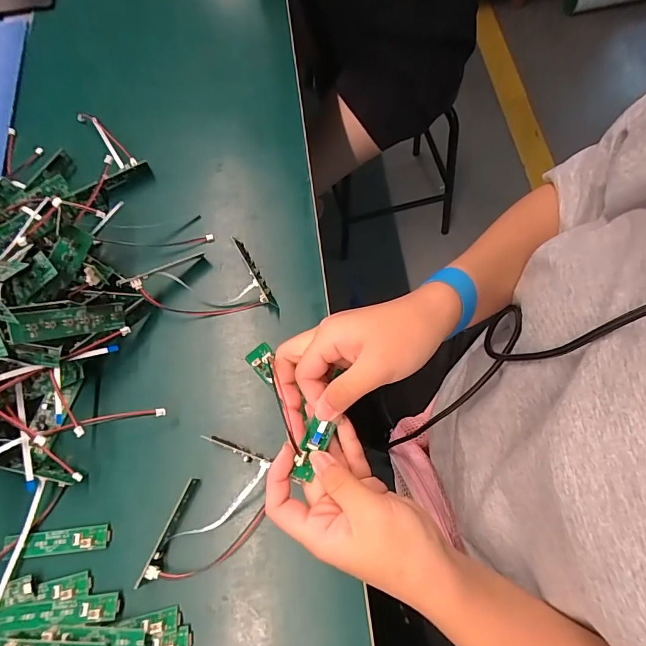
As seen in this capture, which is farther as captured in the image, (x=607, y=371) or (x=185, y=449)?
(x=185, y=449)

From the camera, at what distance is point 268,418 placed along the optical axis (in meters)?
0.35

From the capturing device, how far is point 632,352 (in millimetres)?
207

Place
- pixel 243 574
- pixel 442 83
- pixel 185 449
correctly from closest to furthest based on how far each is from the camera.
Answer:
pixel 243 574
pixel 185 449
pixel 442 83

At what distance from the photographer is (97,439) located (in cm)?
35.8

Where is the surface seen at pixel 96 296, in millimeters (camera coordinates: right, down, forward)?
(-202, -23, 377)

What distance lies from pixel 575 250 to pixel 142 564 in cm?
38.6

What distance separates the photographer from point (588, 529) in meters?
0.20

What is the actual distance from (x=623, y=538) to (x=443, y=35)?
0.81 metres

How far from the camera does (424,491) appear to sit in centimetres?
38.3

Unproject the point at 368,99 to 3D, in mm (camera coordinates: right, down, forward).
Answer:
(88, -420, 800)

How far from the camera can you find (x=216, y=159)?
0.47 metres

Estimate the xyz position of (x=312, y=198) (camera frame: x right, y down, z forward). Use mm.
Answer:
(-10, -131, 446)

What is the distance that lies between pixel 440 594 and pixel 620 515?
0.337 feet

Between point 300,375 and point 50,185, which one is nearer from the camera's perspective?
point 300,375

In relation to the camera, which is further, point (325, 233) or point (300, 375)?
point (325, 233)

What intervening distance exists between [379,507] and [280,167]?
379 mm

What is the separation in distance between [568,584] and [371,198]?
4.338ft

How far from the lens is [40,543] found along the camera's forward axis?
0.33 meters

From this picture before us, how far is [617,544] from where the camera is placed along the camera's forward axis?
0.613ft

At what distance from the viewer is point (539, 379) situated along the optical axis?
10.30 inches

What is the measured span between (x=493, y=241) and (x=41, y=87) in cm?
57.6

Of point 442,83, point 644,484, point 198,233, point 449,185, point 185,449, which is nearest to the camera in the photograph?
point 644,484
